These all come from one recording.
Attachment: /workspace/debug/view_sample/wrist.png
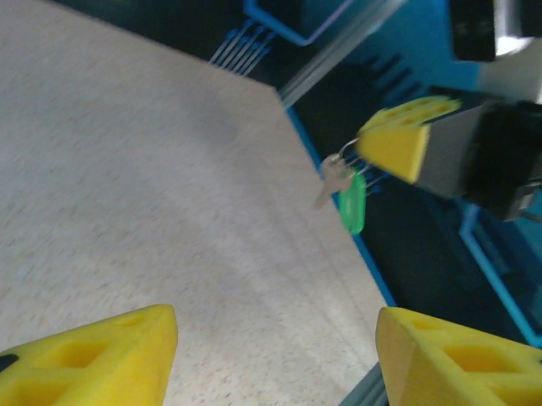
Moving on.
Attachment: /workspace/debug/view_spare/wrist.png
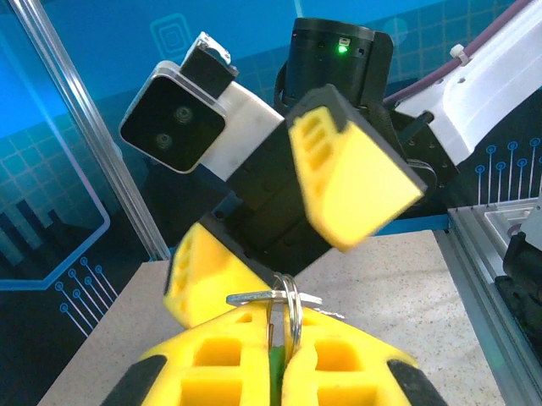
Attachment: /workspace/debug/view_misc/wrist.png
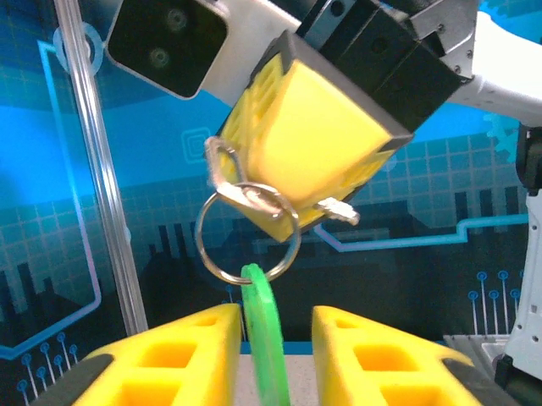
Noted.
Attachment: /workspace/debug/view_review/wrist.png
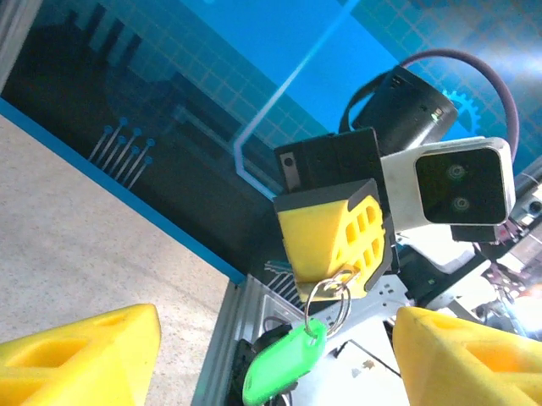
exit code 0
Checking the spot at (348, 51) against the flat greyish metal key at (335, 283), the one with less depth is the flat greyish metal key at (335, 283).
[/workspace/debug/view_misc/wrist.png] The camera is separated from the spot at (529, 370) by 33.6 cm.
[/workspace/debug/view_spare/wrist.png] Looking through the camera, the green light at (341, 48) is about 20.5 cm away.
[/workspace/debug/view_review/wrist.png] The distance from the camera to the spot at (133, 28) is 65.6 cm.
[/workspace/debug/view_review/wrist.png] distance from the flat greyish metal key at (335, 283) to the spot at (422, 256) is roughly 41.8 cm
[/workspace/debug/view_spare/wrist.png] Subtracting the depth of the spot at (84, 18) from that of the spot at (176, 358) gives -57.1 cm.
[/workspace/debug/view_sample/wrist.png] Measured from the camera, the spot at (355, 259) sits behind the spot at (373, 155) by 53.8 cm.
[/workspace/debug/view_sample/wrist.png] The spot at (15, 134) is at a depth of 35.6 cm.
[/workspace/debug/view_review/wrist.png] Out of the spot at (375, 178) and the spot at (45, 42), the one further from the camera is the spot at (45, 42).
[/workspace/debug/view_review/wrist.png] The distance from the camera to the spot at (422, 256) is 50.3 cm.
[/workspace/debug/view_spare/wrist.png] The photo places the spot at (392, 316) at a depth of 51.5 cm.
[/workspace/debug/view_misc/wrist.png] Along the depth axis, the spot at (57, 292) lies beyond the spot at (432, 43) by 46.2 cm.
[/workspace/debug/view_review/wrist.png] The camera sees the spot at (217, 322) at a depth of 66.3 cm.
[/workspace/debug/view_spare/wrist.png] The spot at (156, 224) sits 87.7 cm from the camera.
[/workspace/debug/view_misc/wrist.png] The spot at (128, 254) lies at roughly 82.7 cm from the camera.
